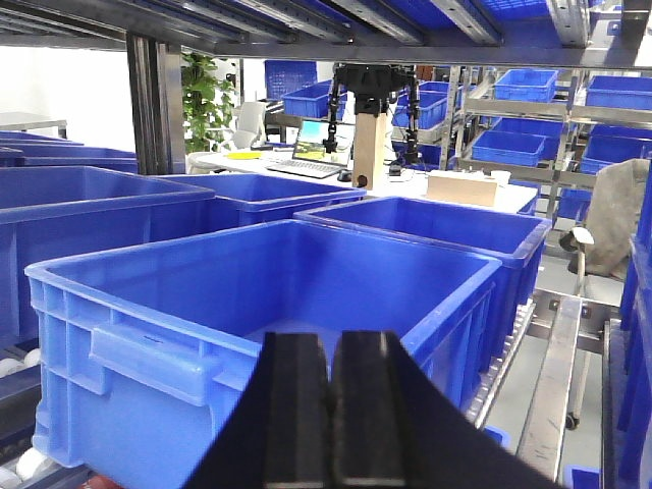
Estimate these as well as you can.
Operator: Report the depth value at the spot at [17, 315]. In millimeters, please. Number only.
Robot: 600
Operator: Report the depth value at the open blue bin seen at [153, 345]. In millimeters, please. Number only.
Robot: 346
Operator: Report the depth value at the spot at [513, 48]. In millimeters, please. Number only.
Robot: 864
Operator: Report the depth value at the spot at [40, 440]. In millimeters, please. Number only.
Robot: 432
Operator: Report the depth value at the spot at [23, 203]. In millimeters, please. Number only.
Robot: 996
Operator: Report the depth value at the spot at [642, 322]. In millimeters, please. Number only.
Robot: 507
